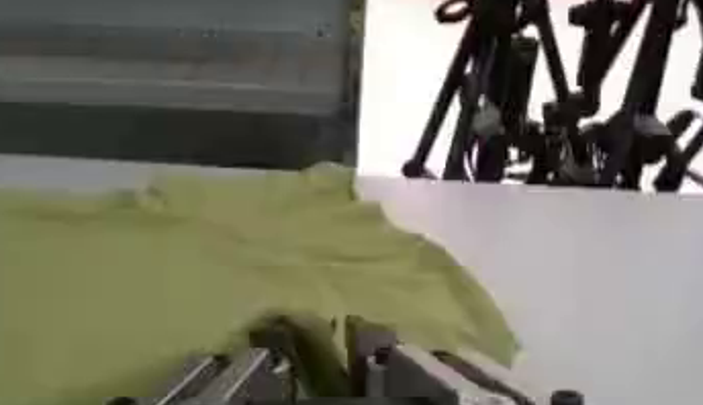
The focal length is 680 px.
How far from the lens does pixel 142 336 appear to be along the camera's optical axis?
321 mm

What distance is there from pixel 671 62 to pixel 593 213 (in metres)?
0.999

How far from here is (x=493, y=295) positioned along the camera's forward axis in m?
0.375

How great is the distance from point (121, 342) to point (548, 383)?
198 millimetres

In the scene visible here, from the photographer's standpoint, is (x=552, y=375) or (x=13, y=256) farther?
(x=13, y=256)

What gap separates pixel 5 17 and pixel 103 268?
3.753 ft

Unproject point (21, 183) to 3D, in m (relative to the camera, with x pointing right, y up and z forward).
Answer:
(-0.242, 0.014, 0.478)

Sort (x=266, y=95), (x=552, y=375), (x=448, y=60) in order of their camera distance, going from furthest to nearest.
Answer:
(x=448, y=60) > (x=266, y=95) > (x=552, y=375)

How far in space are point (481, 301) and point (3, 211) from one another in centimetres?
31.1

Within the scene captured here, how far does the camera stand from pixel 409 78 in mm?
1406

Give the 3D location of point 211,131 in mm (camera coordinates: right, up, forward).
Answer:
(-284, 142, 1351)

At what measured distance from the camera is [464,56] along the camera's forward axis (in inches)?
47.50

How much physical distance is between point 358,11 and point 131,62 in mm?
425

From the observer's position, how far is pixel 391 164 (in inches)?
58.00

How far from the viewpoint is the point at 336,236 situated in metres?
0.428

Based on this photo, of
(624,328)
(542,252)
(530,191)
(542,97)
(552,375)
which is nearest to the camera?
(552,375)

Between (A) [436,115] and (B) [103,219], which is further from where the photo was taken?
(A) [436,115]

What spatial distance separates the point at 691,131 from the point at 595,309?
1151 mm

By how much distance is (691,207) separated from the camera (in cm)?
50.3

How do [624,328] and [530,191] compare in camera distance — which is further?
[530,191]

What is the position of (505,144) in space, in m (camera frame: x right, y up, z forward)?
(0.233, 0.089, 1.052)

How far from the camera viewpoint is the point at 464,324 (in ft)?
1.129

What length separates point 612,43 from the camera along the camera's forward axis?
109.9 centimetres
